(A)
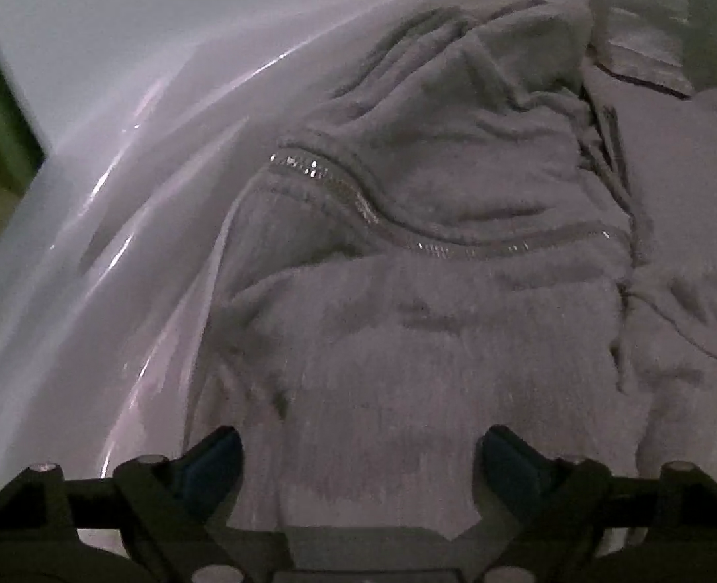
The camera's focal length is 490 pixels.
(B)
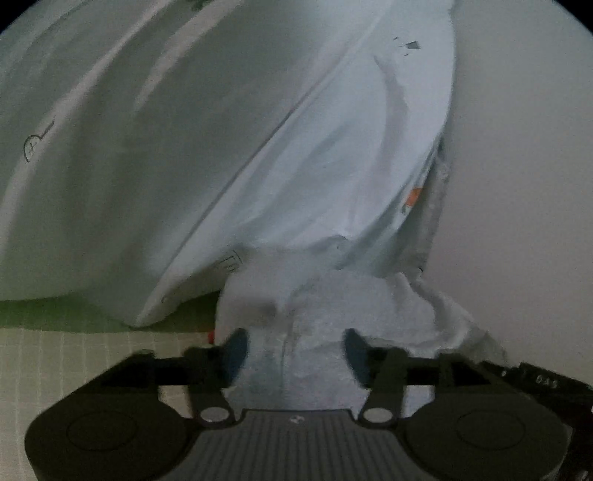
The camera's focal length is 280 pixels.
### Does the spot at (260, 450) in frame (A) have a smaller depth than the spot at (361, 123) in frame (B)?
Yes

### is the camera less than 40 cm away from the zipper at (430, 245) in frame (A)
Yes

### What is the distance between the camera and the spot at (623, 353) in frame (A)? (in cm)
18.2

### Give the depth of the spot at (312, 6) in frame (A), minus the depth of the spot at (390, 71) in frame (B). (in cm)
-4.8

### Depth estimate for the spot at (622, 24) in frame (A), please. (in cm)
26.6

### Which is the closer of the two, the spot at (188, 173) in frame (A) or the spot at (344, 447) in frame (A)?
spot at (344, 447) in frame (A)

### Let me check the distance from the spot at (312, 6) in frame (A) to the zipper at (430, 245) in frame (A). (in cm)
12.1

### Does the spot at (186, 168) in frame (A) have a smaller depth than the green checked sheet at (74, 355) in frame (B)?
Yes

